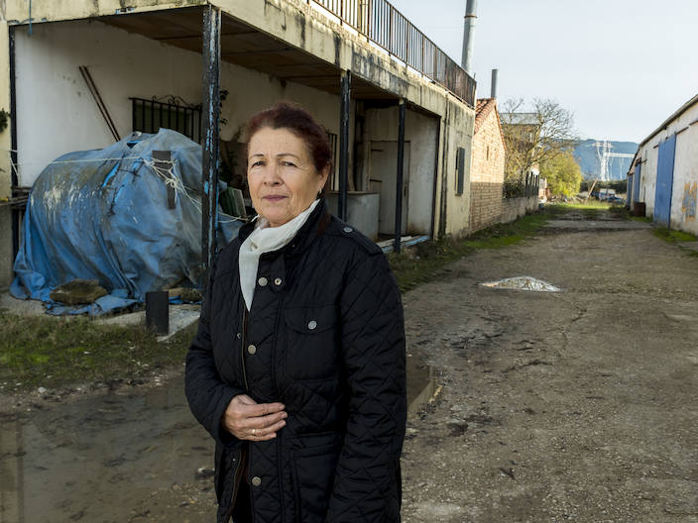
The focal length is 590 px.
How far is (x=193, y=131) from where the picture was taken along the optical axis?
29.7 feet

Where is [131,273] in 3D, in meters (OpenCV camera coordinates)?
(-2.28, 0.13, 6.27)

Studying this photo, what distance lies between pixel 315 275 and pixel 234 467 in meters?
0.60

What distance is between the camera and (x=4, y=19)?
6499 millimetres

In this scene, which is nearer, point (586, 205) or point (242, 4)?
point (242, 4)

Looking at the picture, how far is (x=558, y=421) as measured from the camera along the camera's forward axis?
3.79 metres

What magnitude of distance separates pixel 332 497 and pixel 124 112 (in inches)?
293

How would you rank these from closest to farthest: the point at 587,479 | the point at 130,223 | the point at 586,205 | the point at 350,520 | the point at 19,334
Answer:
the point at 350,520 < the point at 587,479 < the point at 19,334 < the point at 130,223 < the point at 586,205

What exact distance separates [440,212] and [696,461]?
1092 cm

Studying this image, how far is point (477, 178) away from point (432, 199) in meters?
4.34

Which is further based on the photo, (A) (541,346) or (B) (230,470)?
(A) (541,346)

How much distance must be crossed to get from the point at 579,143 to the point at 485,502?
3431 cm

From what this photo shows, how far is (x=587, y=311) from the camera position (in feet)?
23.5

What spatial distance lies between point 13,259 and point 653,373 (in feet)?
22.0

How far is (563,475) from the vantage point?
120 inches

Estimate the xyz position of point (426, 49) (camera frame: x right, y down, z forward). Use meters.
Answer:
(1.55, -4.22, 11.68)

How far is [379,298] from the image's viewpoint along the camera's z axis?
5.18 feet

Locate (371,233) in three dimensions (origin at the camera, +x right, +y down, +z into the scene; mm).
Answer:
(463, -583, 12179)

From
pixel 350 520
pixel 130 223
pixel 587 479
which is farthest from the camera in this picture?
pixel 130 223

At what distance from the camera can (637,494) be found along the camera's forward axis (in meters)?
2.85

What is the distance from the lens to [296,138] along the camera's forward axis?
1.69 metres

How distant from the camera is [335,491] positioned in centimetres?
153

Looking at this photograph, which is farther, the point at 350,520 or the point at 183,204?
the point at 183,204
